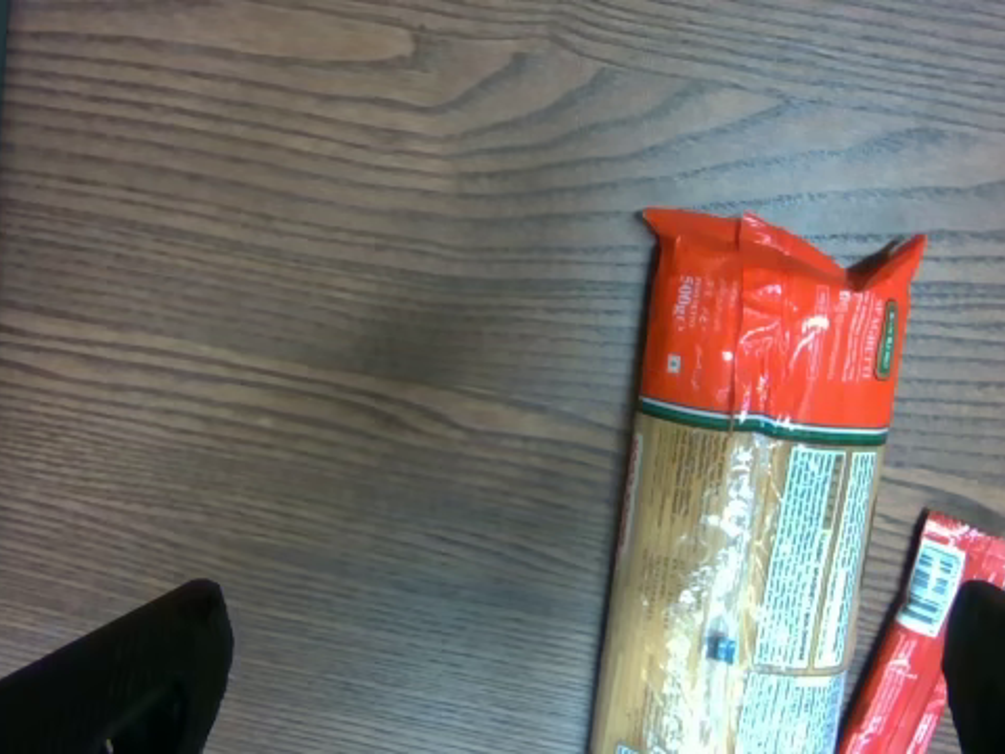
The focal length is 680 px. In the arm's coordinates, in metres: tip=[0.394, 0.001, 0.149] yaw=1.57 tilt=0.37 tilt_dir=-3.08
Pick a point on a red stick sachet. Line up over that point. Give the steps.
Red stick sachet: pixel (899, 704)
Spot straight below the gripper: (587, 433)
Gap right in the picture ~ 0.117 m
Gap up in the picture ~ -0.098 m
Picture right, in the arm's axes = (cos(yaw), sin(yaw)) = (cos(1.57), sin(1.57)) = (0.001, 1.000)
Picture up, in the arm's axes = (-sin(yaw), cos(yaw)) = (-1.000, 0.001)
Move = gap right * picture right + gap up * picture up = 0.117 * (0.001, 1.000) + (-0.098) * (-1.000, 0.001) = (0.098, 0.117) m
Goal = tip + move = (0.394, 0.001) + (0.098, 0.117) = (0.492, 0.118) m
Distance to move = sqrt(0.098**2 + 0.117**2) = 0.153 m
Lined up to begin with (within 0.02 m)? 0.153 >= 0.02, so no
